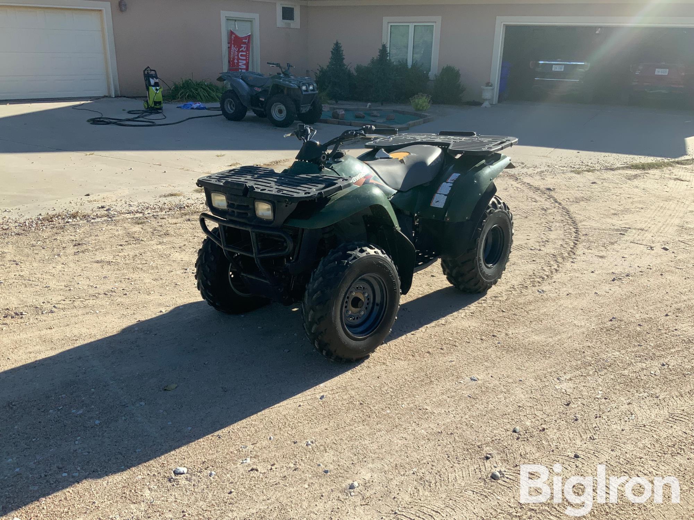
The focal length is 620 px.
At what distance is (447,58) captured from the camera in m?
19.5

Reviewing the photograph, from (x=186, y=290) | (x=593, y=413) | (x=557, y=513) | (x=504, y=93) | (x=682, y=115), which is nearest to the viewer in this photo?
(x=557, y=513)

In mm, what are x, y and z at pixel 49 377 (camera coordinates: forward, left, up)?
(3996, 1934, -760)

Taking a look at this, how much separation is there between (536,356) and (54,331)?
3.55 metres

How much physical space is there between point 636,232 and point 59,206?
685cm

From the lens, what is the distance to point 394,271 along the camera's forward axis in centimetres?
426

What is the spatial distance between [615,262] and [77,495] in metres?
5.27

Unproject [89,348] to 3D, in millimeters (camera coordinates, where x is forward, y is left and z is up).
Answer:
(4391, 1838, -630)

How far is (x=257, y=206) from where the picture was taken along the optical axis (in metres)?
3.88

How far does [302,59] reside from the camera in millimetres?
21516

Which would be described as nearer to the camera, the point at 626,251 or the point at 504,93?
the point at 626,251

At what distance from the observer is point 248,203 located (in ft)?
12.9

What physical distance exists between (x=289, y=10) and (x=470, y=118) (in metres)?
8.32

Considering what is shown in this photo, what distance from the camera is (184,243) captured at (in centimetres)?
647

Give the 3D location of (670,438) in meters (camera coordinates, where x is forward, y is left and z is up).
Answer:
(3.45, -1.81, -1.00)

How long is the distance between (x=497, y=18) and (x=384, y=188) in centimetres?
1610

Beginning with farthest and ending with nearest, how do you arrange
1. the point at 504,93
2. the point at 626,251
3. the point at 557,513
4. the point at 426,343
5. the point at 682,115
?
the point at 504,93, the point at 682,115, the point at 626,251, the point at 426,343, the point at 557,513

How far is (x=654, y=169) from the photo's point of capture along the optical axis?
10.4 meters

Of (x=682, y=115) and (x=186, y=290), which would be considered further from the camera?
(x=682, y=115)

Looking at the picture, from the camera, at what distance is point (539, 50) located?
2131 cm

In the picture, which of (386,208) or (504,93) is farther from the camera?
(504,93)

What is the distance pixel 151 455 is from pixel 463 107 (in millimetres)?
16668

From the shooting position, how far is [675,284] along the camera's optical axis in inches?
222
